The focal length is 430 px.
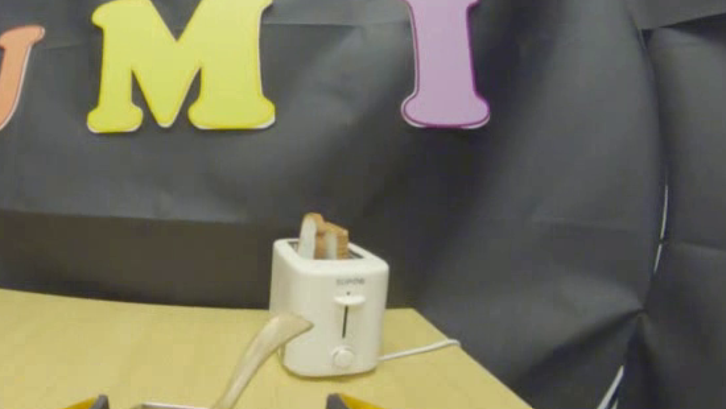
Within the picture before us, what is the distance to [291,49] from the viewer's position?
716 mm

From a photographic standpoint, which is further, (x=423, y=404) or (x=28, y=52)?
(x=28, y=52)

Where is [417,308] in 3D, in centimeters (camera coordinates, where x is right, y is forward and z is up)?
(11.3, 81.1, -21.5)

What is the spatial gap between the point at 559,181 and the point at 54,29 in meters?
1.05

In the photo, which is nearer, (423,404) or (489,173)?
(423,404)

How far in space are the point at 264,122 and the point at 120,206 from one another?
31.1cm

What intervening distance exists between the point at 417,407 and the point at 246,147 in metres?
0.53

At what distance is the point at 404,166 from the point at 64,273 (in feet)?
2.24

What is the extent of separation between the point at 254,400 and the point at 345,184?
16.86 inches

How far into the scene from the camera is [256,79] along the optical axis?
71.2cm

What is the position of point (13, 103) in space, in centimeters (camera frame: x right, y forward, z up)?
(-68.1, 65.9, 26.7)

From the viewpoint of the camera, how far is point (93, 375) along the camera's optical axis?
419 mm

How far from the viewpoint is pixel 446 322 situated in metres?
0.79

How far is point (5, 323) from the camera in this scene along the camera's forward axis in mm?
503

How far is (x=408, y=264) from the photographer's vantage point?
789 mm

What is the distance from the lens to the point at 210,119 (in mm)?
706

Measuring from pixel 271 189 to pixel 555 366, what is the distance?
670 mm

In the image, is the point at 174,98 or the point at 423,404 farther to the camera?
the point at 174,98

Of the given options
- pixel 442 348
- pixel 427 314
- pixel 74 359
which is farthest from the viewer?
pixel 427 314

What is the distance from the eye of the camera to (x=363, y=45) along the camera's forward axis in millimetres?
718

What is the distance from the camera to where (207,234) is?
28.09 inches

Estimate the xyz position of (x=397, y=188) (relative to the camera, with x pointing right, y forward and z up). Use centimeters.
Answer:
(6.2, 75.7, 3.3)

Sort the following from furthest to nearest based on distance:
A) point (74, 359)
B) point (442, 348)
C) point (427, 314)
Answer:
point (427, 314)
point (442, 348)
point (74, 359)
